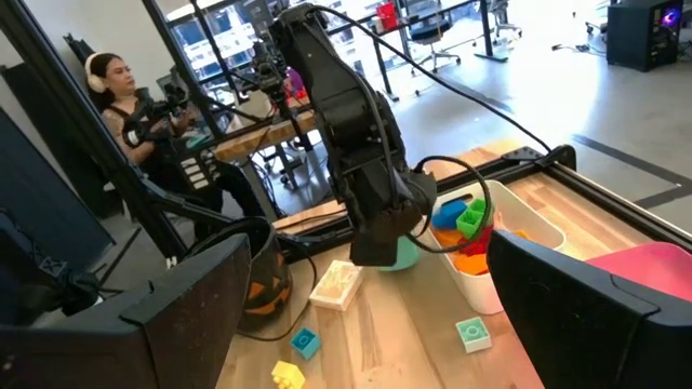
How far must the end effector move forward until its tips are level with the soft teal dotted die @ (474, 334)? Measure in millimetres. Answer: Moving straight along its axis, the tool tip reaches the level of the soft teal dotted die @ (474, 334) after 248 millimetres.
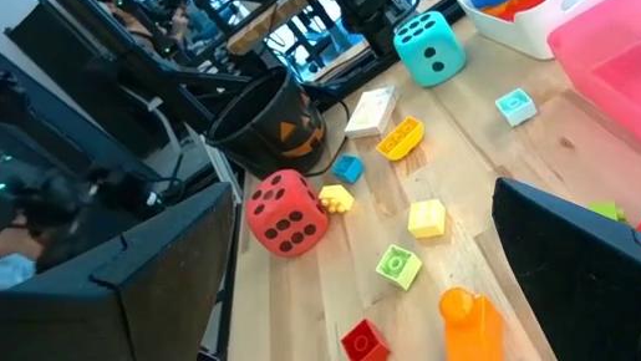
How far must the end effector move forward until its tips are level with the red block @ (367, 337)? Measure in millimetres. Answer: Moving straight along its axis, the tool tip reaches the level of the red block @ (367, 337) after 179 millimetres.
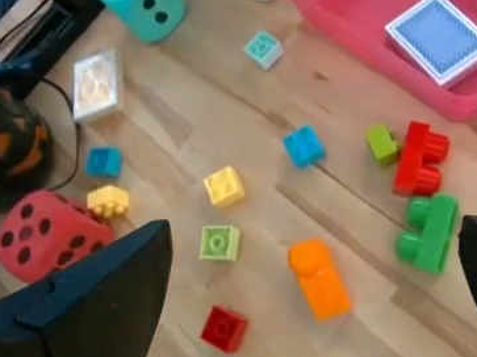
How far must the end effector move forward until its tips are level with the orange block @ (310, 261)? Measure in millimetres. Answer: Moving straight along its axis, the tool tip reaches the level of the orange block @ (310, 261) after 206 millimetres.
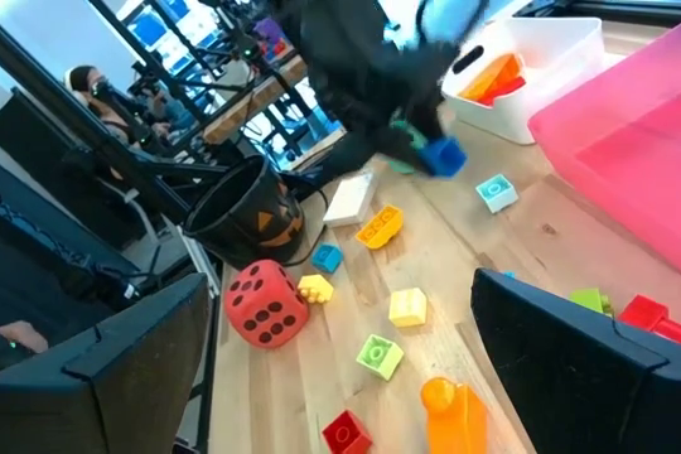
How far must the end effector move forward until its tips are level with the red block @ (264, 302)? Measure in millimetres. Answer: Moving straight along its axis, the tool tip reaches the level of the red block @ (264, 302) after 332 millimetres.
